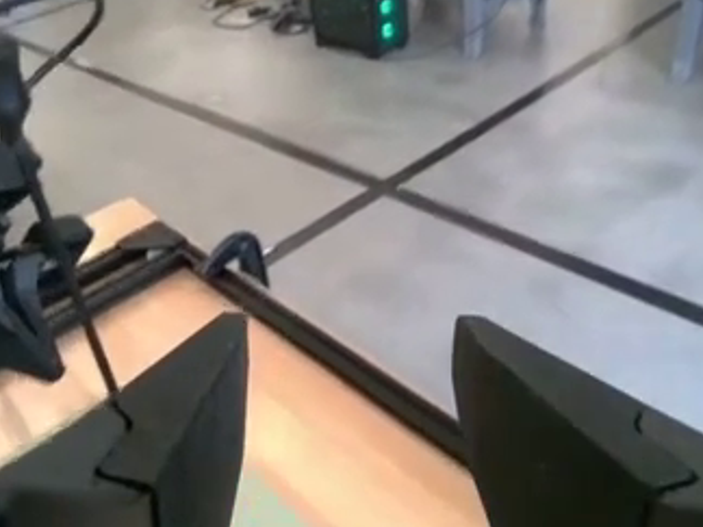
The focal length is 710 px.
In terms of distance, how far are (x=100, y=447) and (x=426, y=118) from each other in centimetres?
294.3

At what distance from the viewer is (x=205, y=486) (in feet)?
0.25

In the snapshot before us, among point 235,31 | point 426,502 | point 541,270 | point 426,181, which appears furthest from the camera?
point 235,31

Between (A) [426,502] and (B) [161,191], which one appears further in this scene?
(B) [161,191]

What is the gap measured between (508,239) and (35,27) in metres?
3.73

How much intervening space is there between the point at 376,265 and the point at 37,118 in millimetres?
2090

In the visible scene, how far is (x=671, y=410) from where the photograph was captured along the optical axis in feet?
5.38

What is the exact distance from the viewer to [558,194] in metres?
2.38

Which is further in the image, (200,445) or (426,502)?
(426,502)

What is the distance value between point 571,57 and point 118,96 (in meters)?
2.18

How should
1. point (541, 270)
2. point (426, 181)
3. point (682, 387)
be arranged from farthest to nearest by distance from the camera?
point (426, 181) > point (541, 270) > point (682, 387)

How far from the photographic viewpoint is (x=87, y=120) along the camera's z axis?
320.4 centimetres

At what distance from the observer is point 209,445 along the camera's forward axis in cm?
7.9

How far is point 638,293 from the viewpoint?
1.96 metres

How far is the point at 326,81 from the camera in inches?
129.82

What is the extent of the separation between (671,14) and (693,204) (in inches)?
70.34

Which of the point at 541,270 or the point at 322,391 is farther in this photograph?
the point at 541,270

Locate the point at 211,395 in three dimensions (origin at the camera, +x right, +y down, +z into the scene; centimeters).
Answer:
(-1.6, 1.5, 7.8)

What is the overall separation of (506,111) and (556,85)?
0.33 meters

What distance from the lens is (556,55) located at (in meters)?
3.32

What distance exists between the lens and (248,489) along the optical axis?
20.90 inches

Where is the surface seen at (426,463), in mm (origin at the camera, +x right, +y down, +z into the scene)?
(54, 148, 541)

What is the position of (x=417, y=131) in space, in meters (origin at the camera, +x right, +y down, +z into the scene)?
(0.259, -0.530, 2.820)
